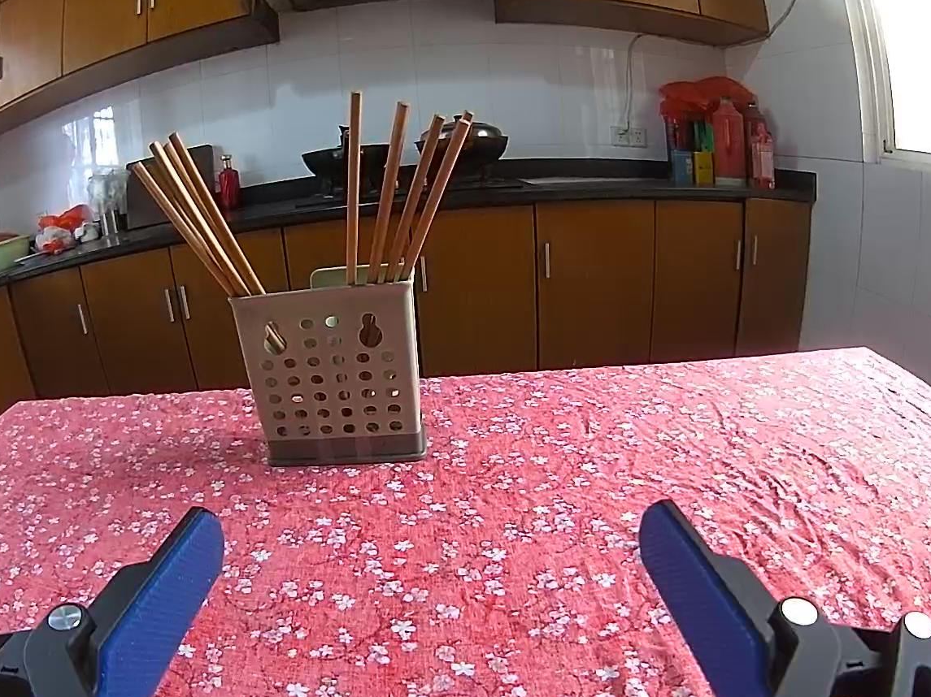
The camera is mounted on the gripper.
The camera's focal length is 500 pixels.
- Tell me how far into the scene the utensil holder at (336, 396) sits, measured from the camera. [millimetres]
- ~368 millimetres
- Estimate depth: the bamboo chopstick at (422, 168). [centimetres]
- ~28.5 centimetres
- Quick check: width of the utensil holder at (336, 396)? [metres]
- ~0.128 metres
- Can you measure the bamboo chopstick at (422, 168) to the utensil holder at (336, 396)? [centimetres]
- ~17.6 centimetres
